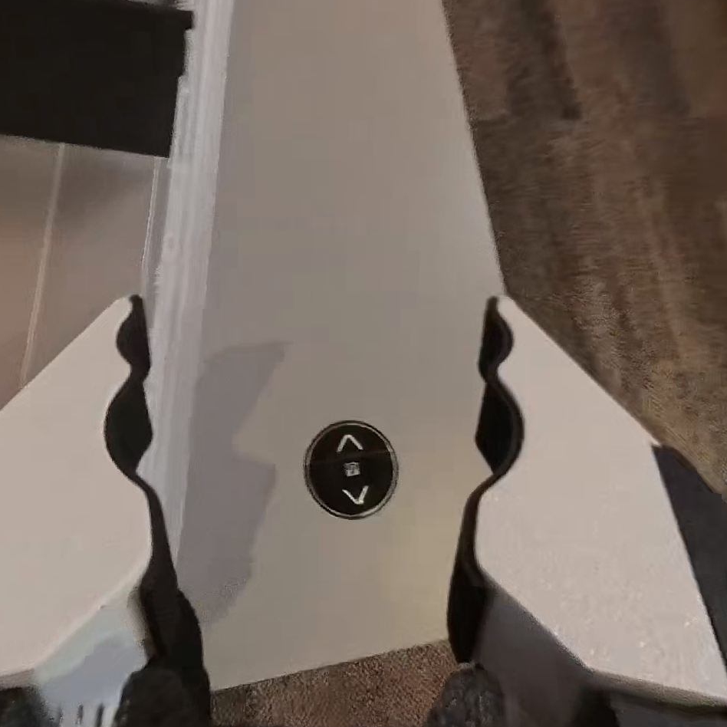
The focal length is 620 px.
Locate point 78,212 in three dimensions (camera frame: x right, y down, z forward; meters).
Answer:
(-0.105, -0.056, 0.216)

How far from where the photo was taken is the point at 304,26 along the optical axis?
0.845 ft

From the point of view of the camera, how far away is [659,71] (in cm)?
129.9

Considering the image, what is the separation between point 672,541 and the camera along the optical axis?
0.079m

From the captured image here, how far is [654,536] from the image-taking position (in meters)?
0.079

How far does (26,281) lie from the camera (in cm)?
20.6

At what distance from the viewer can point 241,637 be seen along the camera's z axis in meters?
0.206

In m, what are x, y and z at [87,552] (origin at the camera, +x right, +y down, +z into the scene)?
(-0.034, 0.022, 0.072)

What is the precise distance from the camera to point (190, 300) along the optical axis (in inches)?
8.64

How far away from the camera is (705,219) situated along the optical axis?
4.125 feet

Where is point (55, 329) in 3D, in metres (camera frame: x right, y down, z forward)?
(-0.108, -0.013, 0.206)

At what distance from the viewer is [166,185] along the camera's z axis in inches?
8.95
